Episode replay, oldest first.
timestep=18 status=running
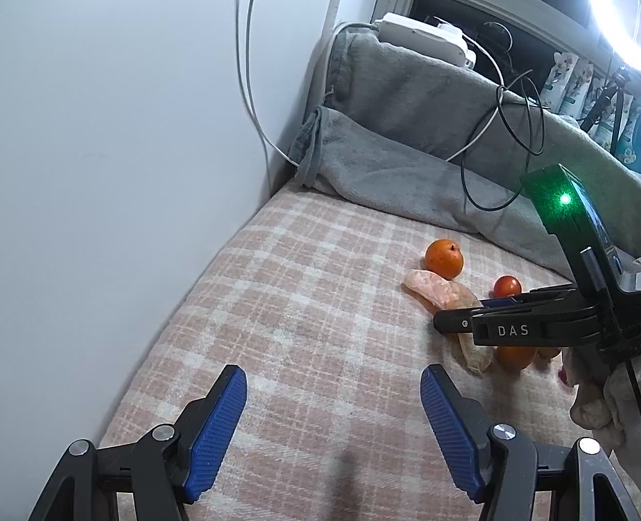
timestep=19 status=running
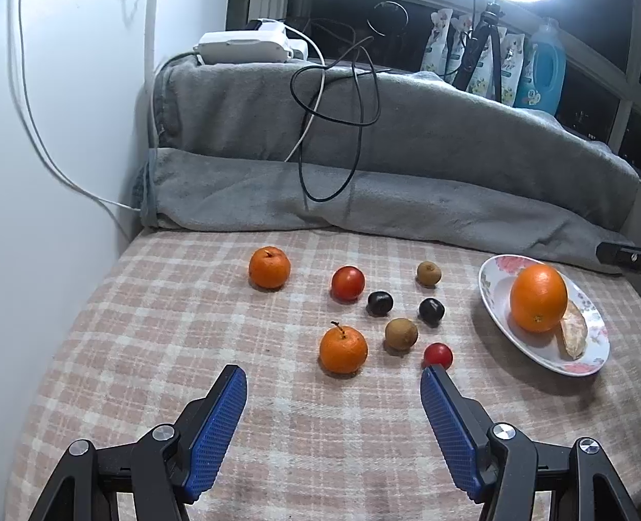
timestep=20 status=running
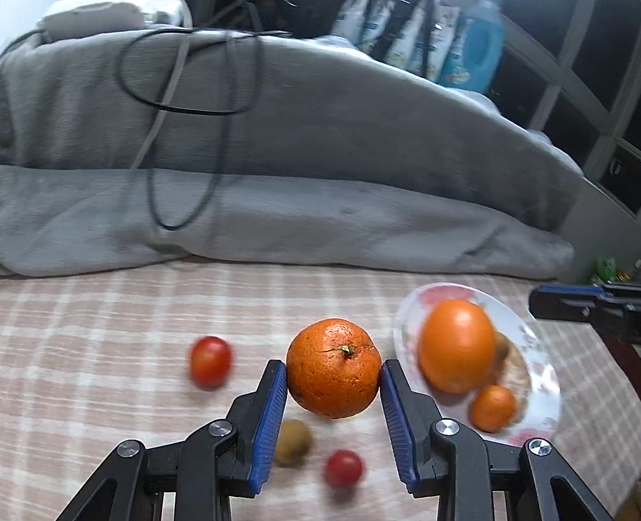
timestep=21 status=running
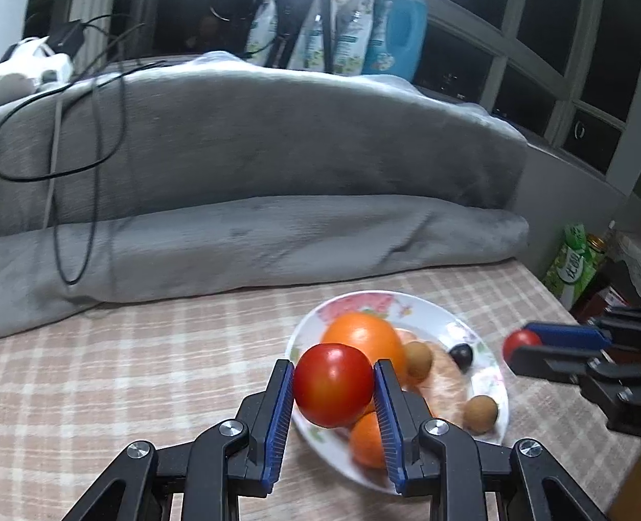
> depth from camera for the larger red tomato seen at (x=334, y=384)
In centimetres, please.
10.4 cm
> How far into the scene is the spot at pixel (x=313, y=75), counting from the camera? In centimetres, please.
26.9 cm
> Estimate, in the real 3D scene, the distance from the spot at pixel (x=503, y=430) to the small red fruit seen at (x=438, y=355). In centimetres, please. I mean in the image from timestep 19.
17.1 cm
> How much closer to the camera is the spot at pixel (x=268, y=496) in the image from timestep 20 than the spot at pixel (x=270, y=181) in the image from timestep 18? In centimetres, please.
22.9 cm
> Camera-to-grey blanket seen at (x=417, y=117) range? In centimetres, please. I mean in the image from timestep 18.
36.8 cm
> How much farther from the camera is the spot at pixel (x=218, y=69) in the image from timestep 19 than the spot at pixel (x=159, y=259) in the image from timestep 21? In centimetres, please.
8.4 cm
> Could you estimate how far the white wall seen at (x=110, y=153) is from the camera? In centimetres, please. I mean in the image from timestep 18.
12.0 cm
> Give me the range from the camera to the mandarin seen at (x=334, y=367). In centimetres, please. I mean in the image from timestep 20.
10.8 cm
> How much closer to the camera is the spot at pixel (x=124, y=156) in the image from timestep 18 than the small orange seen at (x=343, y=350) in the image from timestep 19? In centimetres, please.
9.0 cm
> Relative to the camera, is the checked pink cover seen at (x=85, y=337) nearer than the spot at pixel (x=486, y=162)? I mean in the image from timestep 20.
yes
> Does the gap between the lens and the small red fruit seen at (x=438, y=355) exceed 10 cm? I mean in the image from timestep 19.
yes
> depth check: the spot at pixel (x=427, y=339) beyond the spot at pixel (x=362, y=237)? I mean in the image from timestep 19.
no
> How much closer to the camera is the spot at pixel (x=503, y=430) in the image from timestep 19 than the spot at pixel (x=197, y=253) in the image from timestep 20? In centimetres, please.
20.2 cm
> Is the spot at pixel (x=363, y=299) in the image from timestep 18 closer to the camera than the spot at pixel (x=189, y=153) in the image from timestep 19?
yes
